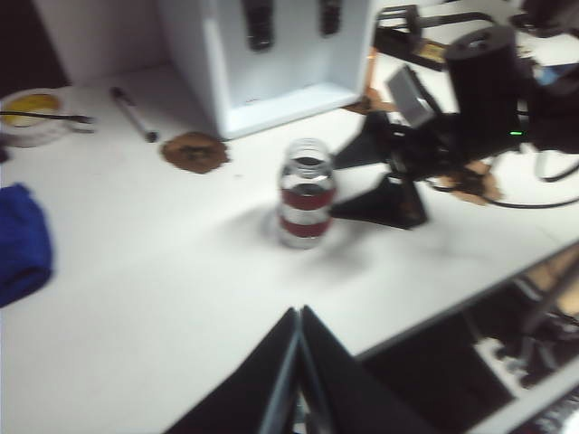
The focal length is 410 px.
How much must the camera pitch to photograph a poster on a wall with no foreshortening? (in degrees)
51
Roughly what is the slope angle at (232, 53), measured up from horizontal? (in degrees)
79
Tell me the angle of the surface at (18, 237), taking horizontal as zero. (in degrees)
10
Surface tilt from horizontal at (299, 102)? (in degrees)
2
